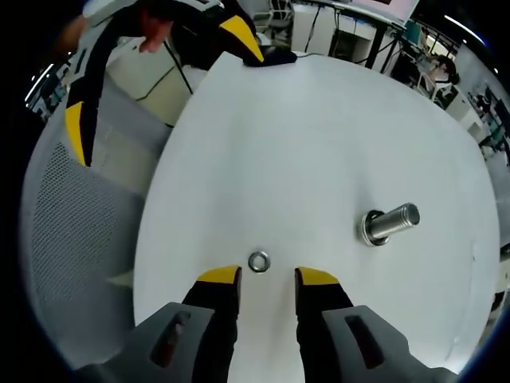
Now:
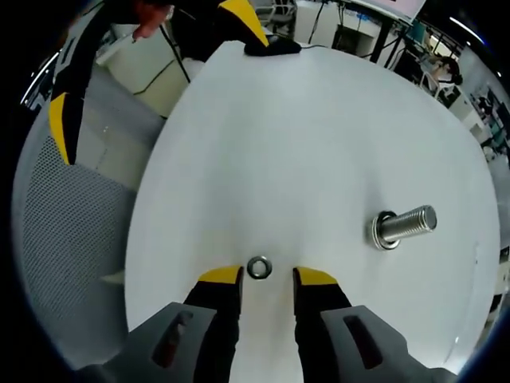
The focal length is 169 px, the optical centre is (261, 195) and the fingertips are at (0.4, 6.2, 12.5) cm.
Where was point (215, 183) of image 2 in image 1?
[218, 187]
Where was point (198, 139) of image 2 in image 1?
[203, 147]
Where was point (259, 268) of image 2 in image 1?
[258, 262]
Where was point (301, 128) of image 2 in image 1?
[296, 135]
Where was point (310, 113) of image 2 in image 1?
[305, 121]
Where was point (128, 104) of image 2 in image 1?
[133, 112]
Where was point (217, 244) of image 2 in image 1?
[220, 243]
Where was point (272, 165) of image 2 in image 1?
[268, 170]
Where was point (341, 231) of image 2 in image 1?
[333, 230]
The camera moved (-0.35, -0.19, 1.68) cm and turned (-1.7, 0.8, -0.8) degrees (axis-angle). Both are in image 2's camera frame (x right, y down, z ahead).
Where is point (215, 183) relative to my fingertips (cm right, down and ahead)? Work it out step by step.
In image 1: (218, 187)
Lens distortion: small
With the camera's turn undone = (218, 187) rotated by (1.7, -0.8, 0.8) degrees = (216, 181)
Shift in y = 181 − 183 = -2 px, too small to triangulate
Estimated depth ≈ 14.9 cm
Right of the camera = (x − centre x) × depth ÷ focal length = (215 − 261) × 14.9 ÷ 169 = -4.1 cm
Down from the camera = (y − centre y) × depth ÷ focal length = (183 − 195) × 14.9 ÷ 169 = -1.1 cm
From the fingertips = (right, down, depth) − fingertips = (-4.1, -1.1, 14.9) − (0.4, 6.2, 12.5) = (-4.5, -7.3, 2.4) cm
Between the fingers? no
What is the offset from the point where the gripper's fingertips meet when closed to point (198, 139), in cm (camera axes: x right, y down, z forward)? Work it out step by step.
In image 1: (203, 147)
Lens distortion: small
With the camera's turn undone = (203, 147) rotated by (1.7, -0.8, 0.8) degrees = (201, 140)
Shift in x = 201 − 198 = 3 px, too small to triangulate
Estimated depth ≈ 16.7 cm
Right of the camera ≈ -6.7 cm
Down from the camera ≈ -6.0 cm
From the fingertips = (right, down, depth) − fingertips = (-6.7, -6.0, 16.7) − (0.4, 6.2, 12.5) = (-7.1, -12.2, 4.2) cm
Between the fingers? no
